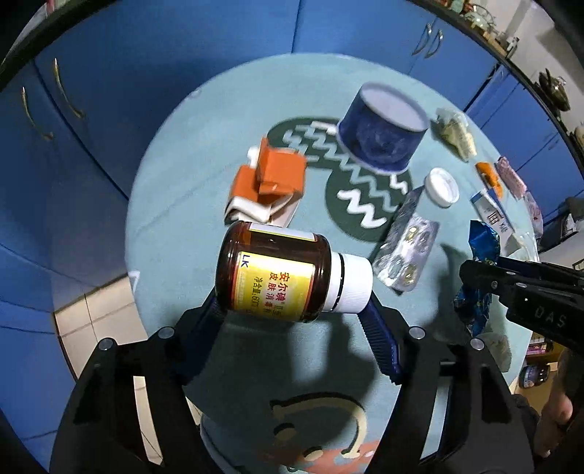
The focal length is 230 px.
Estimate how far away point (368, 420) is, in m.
0.113
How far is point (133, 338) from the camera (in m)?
0.614
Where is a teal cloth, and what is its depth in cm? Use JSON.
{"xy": [278, 391], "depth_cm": 11.8}
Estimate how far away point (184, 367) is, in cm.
6.0
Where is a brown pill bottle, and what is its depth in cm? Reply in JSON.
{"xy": [272, 272], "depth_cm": 8.7}
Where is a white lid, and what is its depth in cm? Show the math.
Location: (356, 270)
Edge pixels: (345, 313), (354, 255)
Apparent span = √((354 - 345)² + (313 - 255)²) = 59 px
Physical span ≈ 2.7 cm
Distance = focal length · physical span / apparent span = 230 · 2.7 / 59 = 10.5 cm
